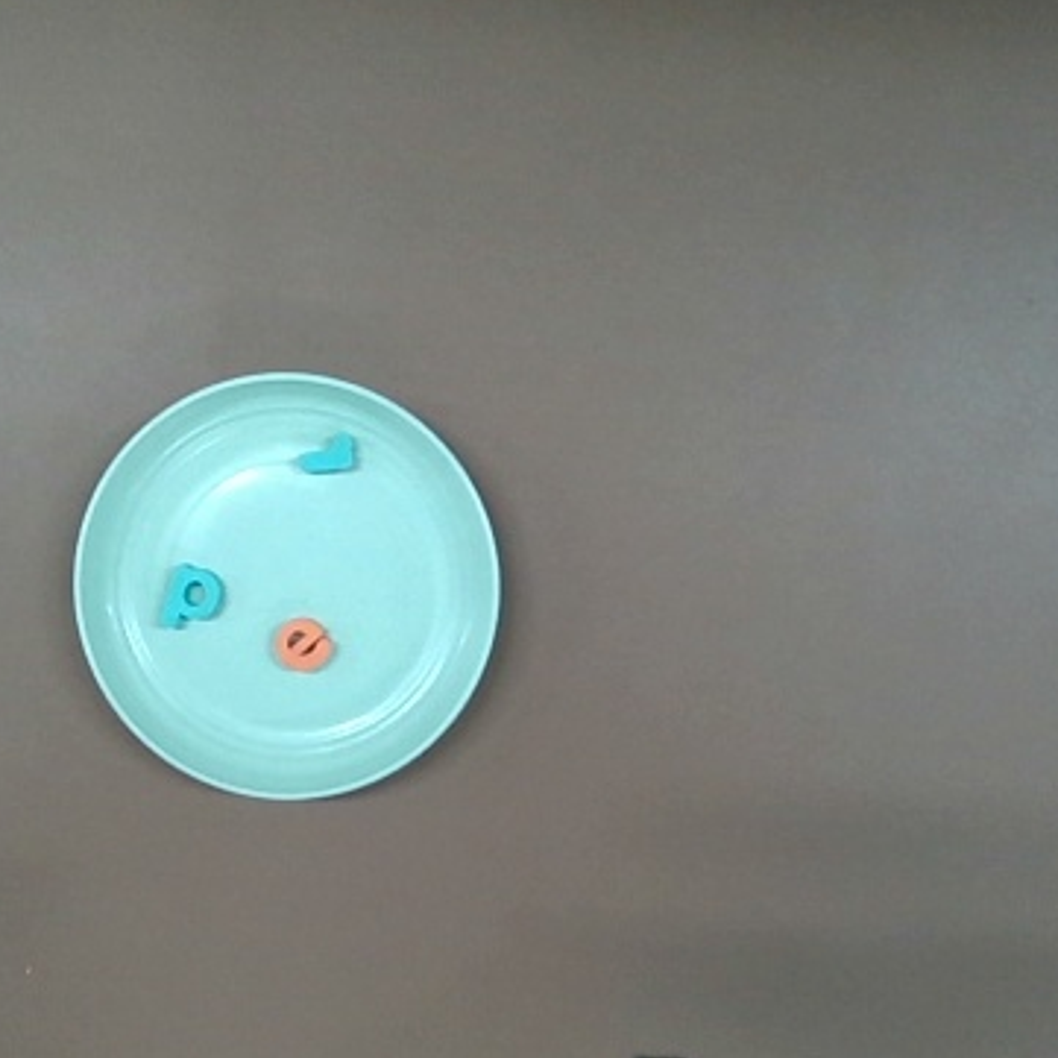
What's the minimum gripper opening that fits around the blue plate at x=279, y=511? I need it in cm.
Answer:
19.7 cm
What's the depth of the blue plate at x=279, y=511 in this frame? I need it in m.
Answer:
0.541 m
